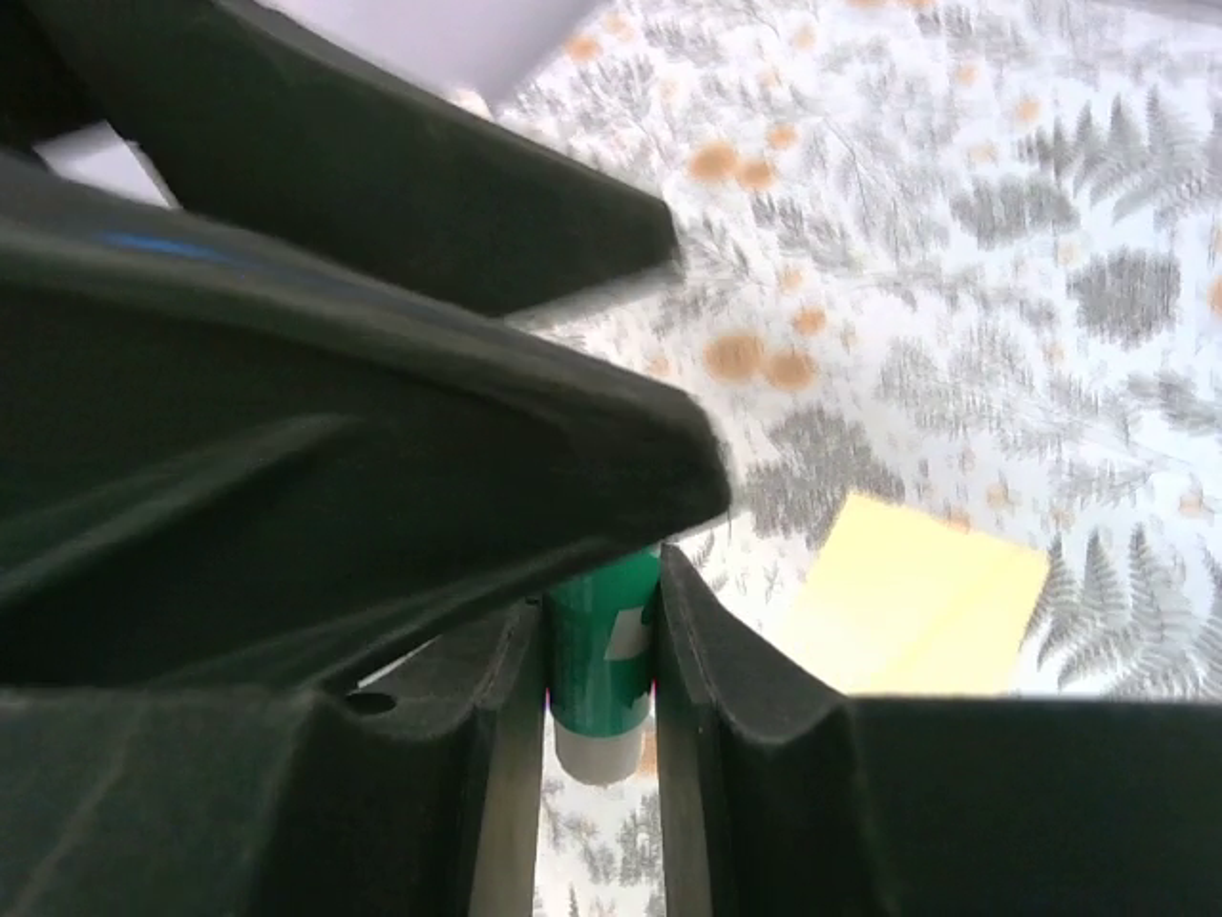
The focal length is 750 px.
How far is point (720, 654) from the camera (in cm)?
9.3
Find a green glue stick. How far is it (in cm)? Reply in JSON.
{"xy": [600, 679], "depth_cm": 12.2}
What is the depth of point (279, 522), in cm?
6.5
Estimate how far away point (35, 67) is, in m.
0.102
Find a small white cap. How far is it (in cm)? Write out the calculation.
Location: (596, 763)
Edge pixels: (556, 754), (640, 754)
Size in the image = 640 − 556 = 84 px
True size ≈ 1.5 cm
Depth = focal length × true size / size in the image = 750 × 1.5 / 84 = 13.4 cm
